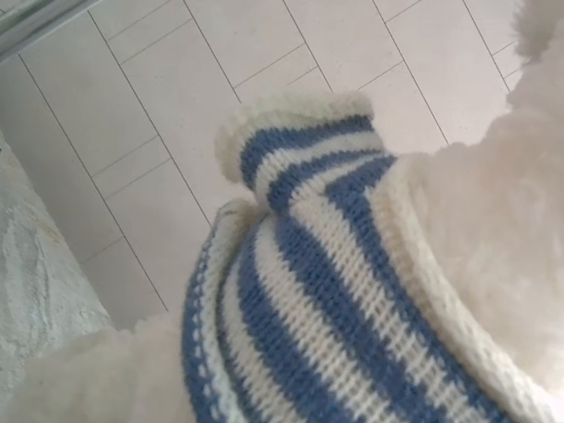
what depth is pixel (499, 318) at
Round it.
0.08 m

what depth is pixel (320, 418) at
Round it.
0.08 m

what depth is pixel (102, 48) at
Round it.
0.83 m

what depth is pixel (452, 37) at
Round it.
0.73 m

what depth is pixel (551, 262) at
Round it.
0.08 m

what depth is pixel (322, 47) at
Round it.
0.77 m

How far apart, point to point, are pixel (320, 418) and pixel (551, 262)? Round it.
0.05 m

